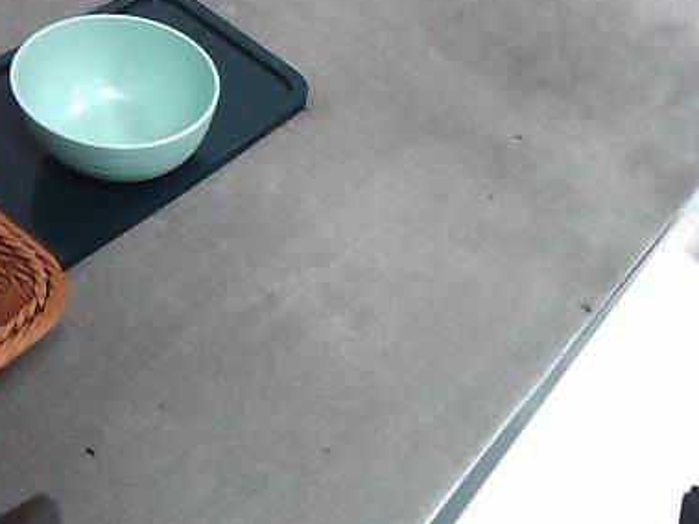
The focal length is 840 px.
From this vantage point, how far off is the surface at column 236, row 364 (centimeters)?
In this image, the depth of the surface at column 236, row 364 is roughly 47 centimeters.
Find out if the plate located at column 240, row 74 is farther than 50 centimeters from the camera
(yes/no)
Yes
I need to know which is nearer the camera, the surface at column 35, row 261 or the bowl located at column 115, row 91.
Of the surface at column 35, row 261 and the bowl located at column 115, row 91, the one in front from the camera's view is the surface at column 35, row 261.
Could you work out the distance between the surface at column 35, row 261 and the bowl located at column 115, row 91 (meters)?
The 3D distance between the surface at column 35, row 261 and the bowl located at column 115, row 91 comes to 0.19 meters.
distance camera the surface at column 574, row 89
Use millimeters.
Relative to the camera, the surface at column 574, row 89 sits at a depth of 695 millimeters.
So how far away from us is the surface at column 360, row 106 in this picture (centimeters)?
From where the picture was taken, the surface at column 360, row 106 is about 63 centimeters away.
